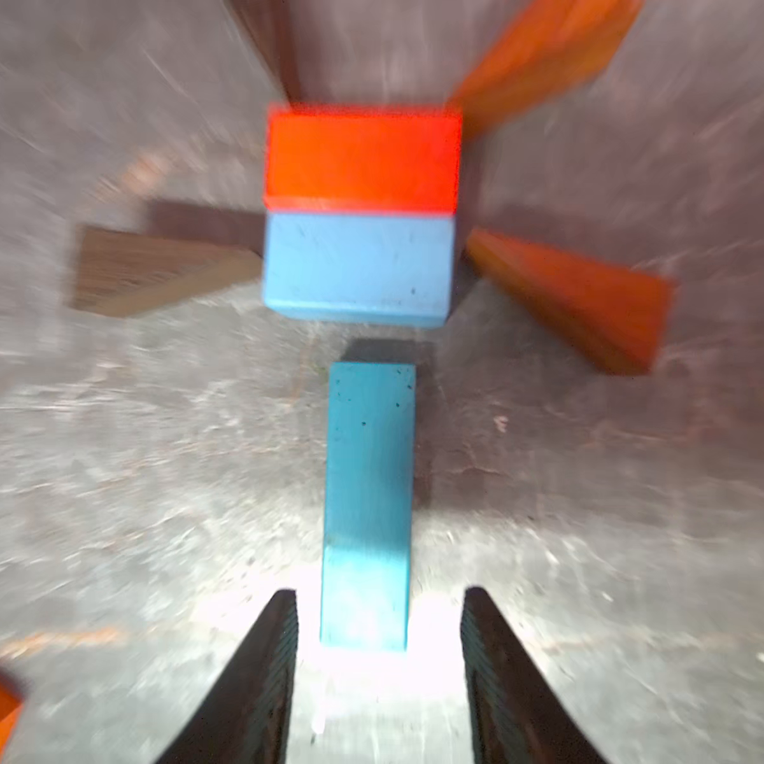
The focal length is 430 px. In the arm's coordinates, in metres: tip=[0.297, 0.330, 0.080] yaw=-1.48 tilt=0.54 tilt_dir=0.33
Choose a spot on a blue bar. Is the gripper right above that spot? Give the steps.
Blue bar: at (369, 503)
Where the gripper would land: (396, 547)
Offset right in the picture ≈ -0.009 m
Offset up in the picture ≈ 0.013 m
Picture right, in the arm's axes = (cos(yaw), sin(yaw)) = (cos(-1.48), sin(-1.48)) = (0.091, -0.996)
Picture up, in the arm's axes = (-sin(yaw), cos(yaw)) = (0.996, 0.091)
Move = offset right × picture right + offset up × picture up = -0.009 × (0.091, -0.996) + 0.013 × (0.996, 0.091) = (0.012, 0.010) m
Target = tip + move = (0.297, 0.330) + (0.012, 0.010) = (0.309, 0.340) m
Length of the move = √(0.012² + 0.010²) = 0.016 m
Lined up (within 0.02 m)? 0.016 < 0.02, so yes
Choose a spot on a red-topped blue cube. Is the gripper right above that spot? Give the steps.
Red-topped blue cube: at (361, 215)
Where the gripper would land: (396, 547)
Offset right in the picture ≈ -0.009 m
Offset up in the picture ≈ 0.097 m
Picture right, in the arm's axes = (cos(yaw), sin(yaw)) = (cos(-1.48), sin(-1.48)) = (0.091, -0.996)
Picture up, in the arm's axes = (-sin(yaw), cos(yaw)) = (0.996, 0.091)
Move = offset right × picture right + offset up × picture up = -0.009 × (0.091, -0.996) + 0.097 × (0.996, 0.091) = (0.096, 0.018) m
Target = tip + move = (0.297, 0.330) + (0.096, 0.018) = (0.393, 0.348) m
Length of the move = √(0.096² + 0.018²) = 0.098 m
Lined up (within 0.02 m)? 0.098 ≥ 0.02, so no
